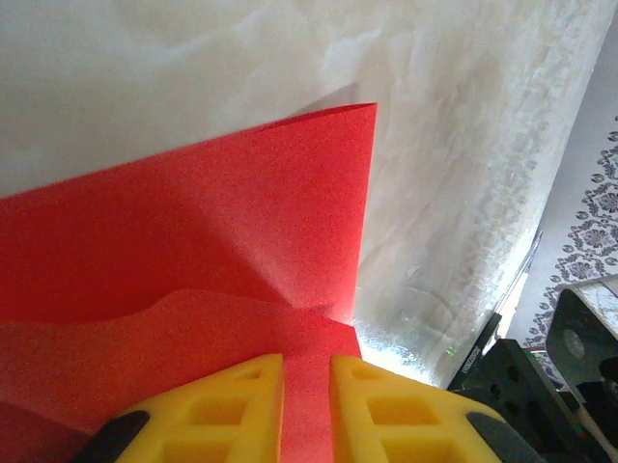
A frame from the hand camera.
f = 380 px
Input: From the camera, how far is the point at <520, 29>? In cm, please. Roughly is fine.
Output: ~17 cm
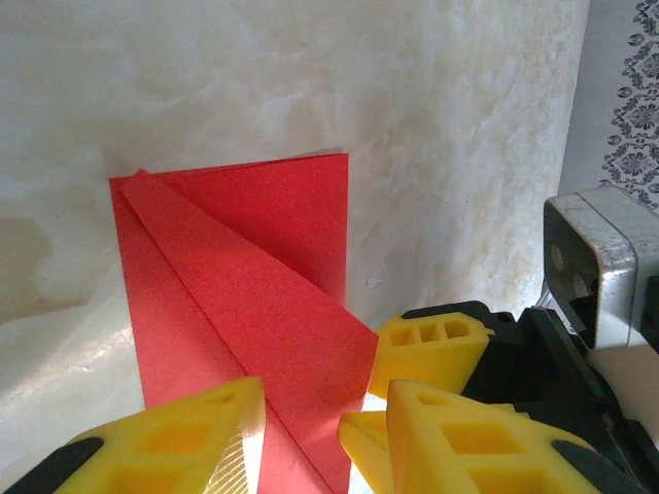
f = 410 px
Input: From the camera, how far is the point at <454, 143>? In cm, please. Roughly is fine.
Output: ~25 cm
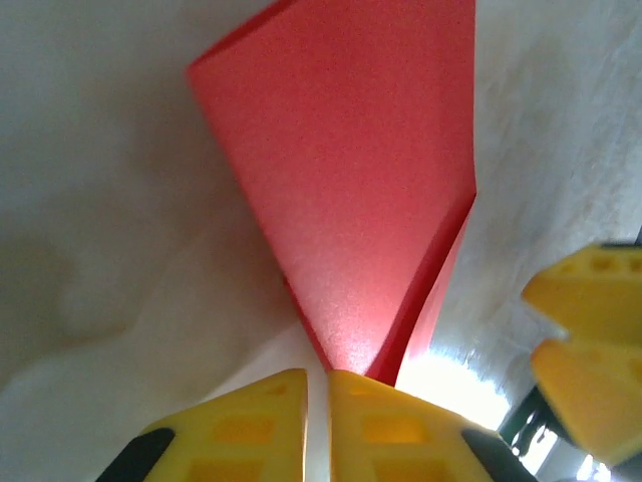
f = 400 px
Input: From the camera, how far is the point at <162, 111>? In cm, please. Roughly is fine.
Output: ~7 cm
